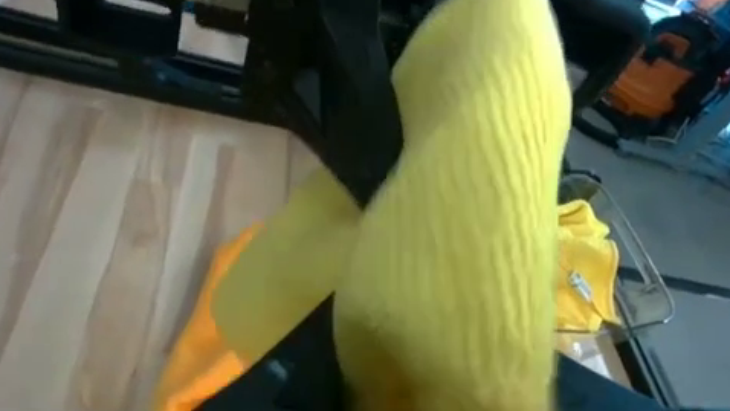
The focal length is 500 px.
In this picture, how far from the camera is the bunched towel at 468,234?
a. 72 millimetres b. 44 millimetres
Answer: a.
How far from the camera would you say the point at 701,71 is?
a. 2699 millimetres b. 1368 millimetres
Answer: a.
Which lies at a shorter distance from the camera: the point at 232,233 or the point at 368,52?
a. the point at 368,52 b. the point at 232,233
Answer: a.
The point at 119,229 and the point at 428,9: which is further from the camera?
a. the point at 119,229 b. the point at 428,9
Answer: a.
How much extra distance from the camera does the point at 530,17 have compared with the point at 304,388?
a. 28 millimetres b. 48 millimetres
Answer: a.
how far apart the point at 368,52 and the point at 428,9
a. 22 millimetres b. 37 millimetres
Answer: b.
